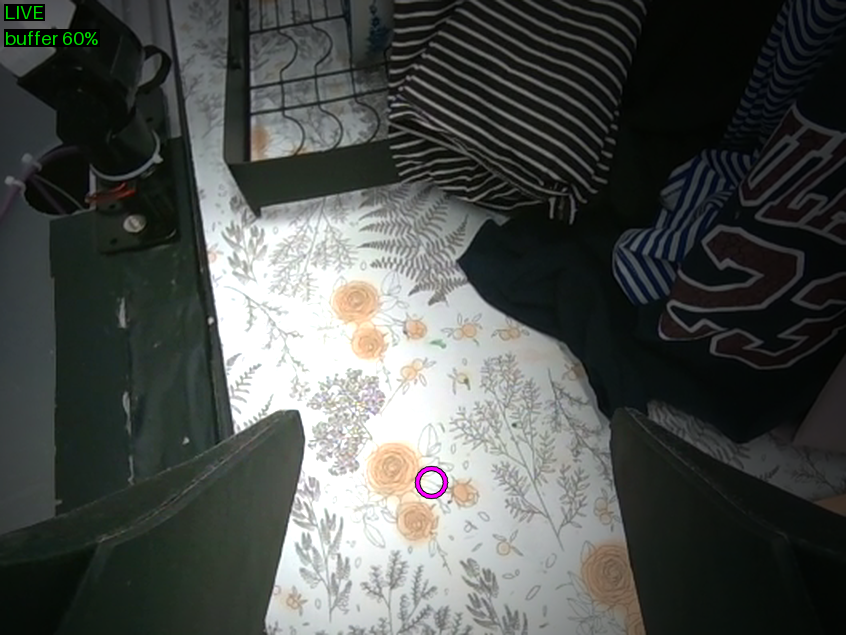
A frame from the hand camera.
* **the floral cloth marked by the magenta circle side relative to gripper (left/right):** Left
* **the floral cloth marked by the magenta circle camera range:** 45.8 centimeters
